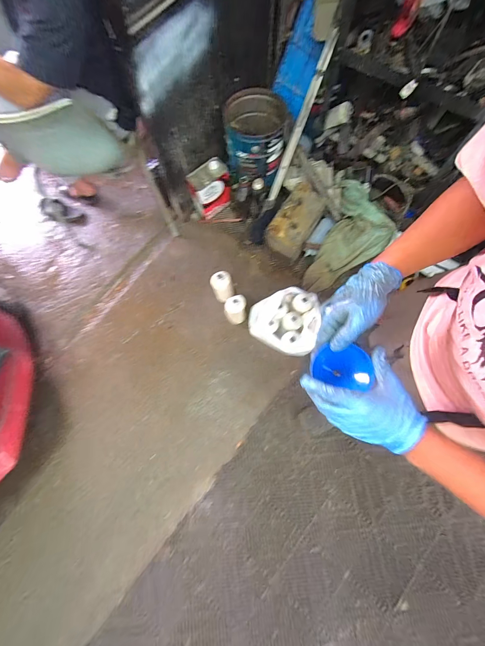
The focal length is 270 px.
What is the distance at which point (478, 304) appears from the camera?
311mm

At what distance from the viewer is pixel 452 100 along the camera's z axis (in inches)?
39.66

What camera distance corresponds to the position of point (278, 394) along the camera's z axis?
1237mm

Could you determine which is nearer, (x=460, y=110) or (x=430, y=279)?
(x=430, y=279)

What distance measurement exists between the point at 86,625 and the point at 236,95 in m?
2.270

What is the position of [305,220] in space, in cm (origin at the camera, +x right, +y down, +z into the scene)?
(28.5, -46.0, 122.9)

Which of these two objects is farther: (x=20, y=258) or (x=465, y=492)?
(x=20, y=258)

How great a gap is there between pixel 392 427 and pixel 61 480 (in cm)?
143.3

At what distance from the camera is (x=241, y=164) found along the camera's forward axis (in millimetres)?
1302

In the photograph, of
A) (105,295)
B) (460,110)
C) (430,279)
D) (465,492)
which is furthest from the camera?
(105,295)

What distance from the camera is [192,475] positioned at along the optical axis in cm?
118.8

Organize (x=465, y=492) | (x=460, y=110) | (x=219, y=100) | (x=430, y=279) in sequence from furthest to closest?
(x=219, y=100) > (x=460, y=110) > (x=430, y=279) > (x=465, y=492)

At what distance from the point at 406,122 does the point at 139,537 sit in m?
2.138

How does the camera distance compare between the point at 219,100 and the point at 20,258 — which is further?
the point at 20,258

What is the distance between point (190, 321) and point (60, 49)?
1.023 metres

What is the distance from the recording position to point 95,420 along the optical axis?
4.202 feet

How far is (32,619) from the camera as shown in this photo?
42.91 inches

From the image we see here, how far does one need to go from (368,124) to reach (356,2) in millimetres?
406

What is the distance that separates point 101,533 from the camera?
3.748 ft

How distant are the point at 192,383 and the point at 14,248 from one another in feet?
4.387

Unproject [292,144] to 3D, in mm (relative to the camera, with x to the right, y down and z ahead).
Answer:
(231, -829, 1269)

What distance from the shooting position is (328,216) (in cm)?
133.9

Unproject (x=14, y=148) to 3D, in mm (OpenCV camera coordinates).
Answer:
(-780, -600, 939)
